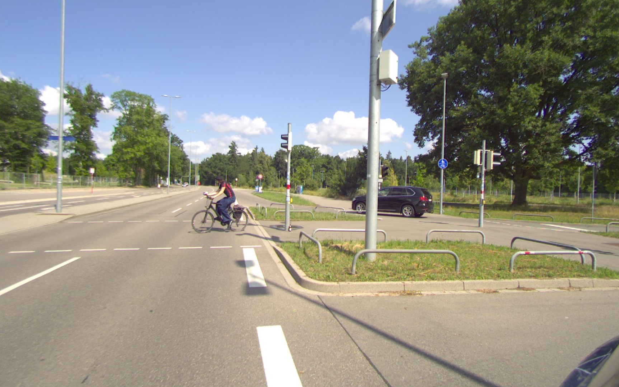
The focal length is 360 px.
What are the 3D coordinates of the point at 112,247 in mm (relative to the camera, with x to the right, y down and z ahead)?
(-4540, 1211, 8121)

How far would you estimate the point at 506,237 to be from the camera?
11116 millimetres

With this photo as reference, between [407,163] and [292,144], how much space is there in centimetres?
5799

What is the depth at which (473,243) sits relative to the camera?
360 inches

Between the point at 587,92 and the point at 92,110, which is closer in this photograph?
the point at 587,92

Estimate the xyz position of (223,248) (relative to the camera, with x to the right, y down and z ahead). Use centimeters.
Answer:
(-197, 123, 818)

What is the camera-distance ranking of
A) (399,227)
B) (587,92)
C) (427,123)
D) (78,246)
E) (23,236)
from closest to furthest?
(78,246), (23,236), (399,227), (587,92), (427,123)

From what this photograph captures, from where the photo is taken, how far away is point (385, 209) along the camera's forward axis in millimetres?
20765

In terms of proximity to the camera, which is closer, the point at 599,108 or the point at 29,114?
the point at 599,108

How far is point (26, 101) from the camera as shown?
2503 inches

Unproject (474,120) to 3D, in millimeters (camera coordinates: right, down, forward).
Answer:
(11725, -4995, 25637)

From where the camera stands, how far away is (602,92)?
90.9ft

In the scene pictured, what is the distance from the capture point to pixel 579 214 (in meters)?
23.2

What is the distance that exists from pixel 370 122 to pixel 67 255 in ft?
21.4

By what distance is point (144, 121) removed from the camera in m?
77.6

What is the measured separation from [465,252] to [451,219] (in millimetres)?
10952

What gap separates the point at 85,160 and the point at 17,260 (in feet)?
265

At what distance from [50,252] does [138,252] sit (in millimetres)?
1816

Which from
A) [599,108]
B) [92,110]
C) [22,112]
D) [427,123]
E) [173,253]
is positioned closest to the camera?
[173,253]

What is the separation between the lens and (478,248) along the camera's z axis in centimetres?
847

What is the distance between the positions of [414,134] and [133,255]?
95.1ft

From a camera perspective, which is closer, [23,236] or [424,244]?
[424,244]

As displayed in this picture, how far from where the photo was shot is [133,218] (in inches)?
590
